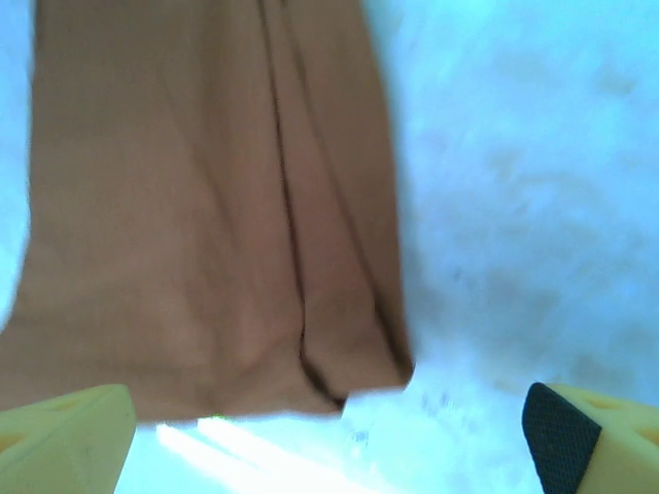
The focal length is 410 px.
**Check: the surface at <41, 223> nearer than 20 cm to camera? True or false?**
False

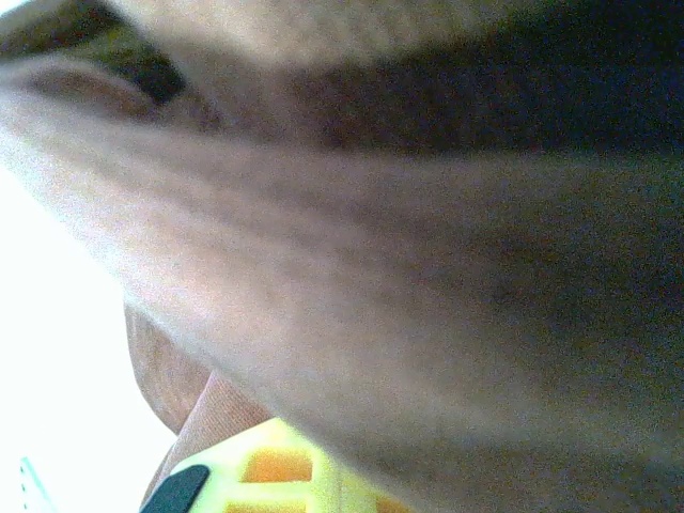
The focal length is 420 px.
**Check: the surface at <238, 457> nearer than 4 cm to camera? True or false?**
False

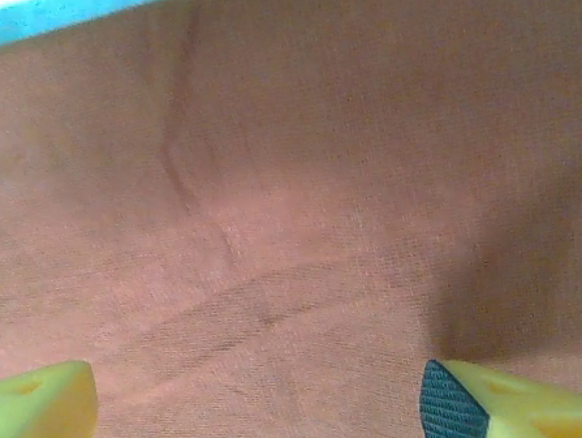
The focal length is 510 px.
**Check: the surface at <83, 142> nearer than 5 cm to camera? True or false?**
False

